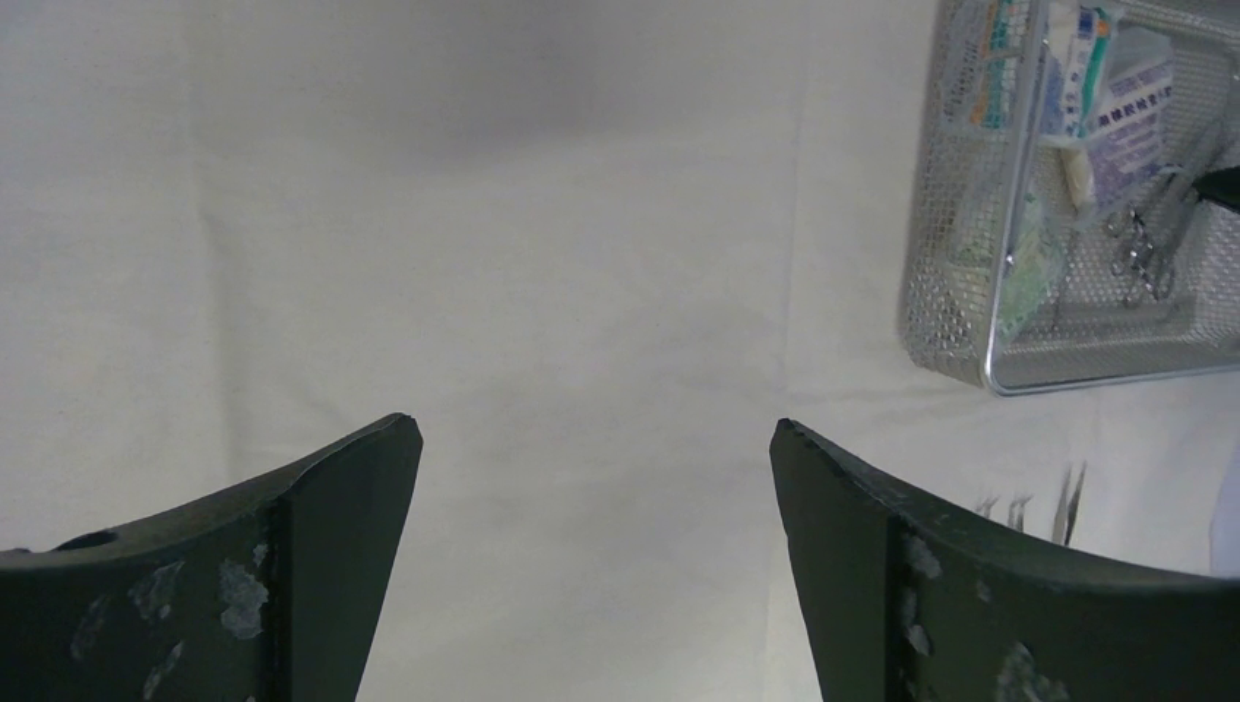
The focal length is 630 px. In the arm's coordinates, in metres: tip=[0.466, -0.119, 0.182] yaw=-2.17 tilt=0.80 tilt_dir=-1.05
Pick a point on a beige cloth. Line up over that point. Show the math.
Beige cloth: pixel (512, 220)
Where the gripper would land: (464, 333)
Gap right in the image ≈ 0.023 m
Gap up in the image ≈ 0.052 m
Image right, in the arm's axes = (cos(yaw), sin(yaw)) = (cos(-2.17), sin(-2.17)) = (-0.564, -0.826)
Image up, in the arm's axes = (-sin(yaw), cos(yaw)) = (0.826, -0.564)
Move = gap right × image right + gap up × image up = 0.023 × (-0.564, -0.826) + 0.052 × (0.826, -0.564) = (0.030, -0.048) m
Target = tip + move = (0.466, -0.119) + (0.030, -0.048) = (0.496, -0.167) m
Distance to move = √(0.030² + (-0.048)²) = 0.057 m
Lined up already (within 0.02 m)? 0.057 ≥ 0.02, so no
